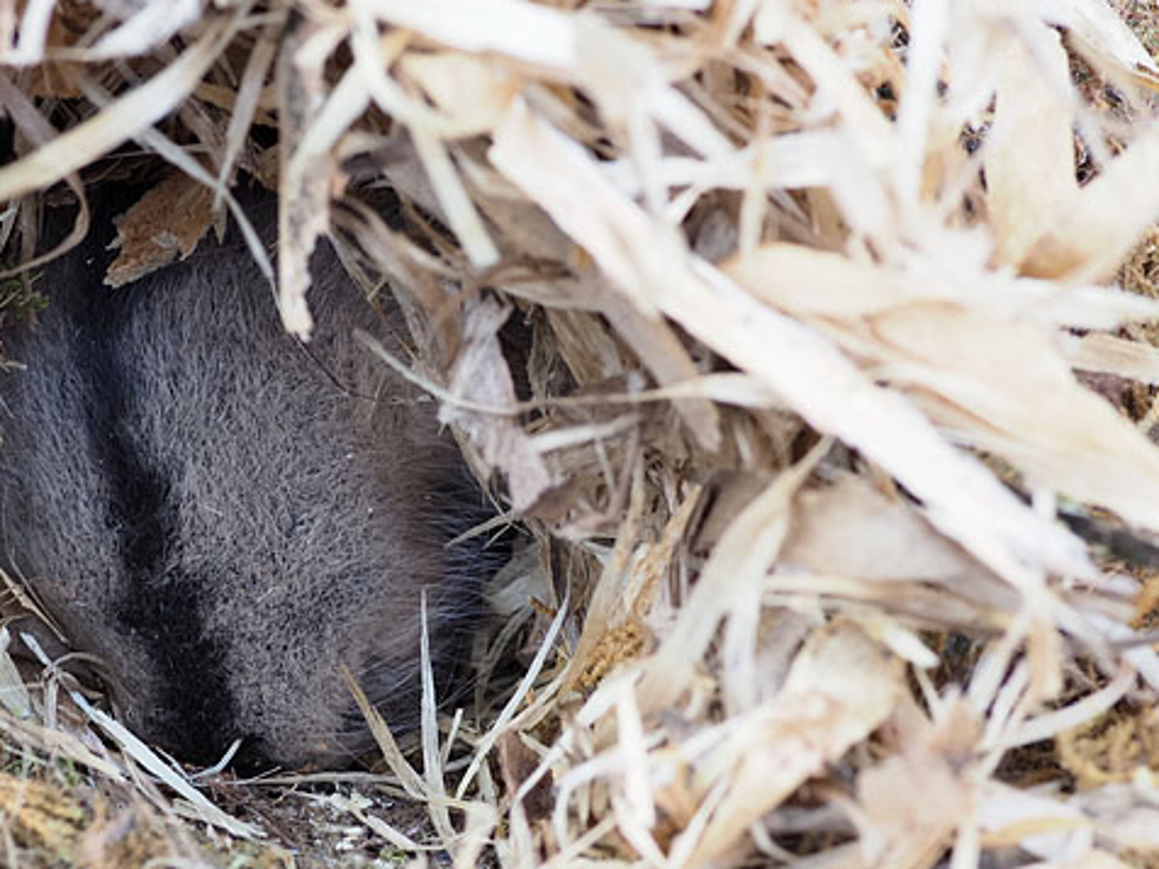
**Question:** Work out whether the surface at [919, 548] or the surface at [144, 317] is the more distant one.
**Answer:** The surface at [144, 317] is further away.

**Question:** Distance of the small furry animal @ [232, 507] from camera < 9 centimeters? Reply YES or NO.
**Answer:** NO.

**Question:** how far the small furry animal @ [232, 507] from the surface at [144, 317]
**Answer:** About 1.7 centimeters apart.

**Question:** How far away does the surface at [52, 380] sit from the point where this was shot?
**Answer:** 21.8 centimeters, roughly.

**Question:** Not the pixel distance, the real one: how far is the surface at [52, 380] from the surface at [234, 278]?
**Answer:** Best guess: 1.7 centimeters.

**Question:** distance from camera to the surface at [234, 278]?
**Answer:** Approximately 21.7 centimeters.

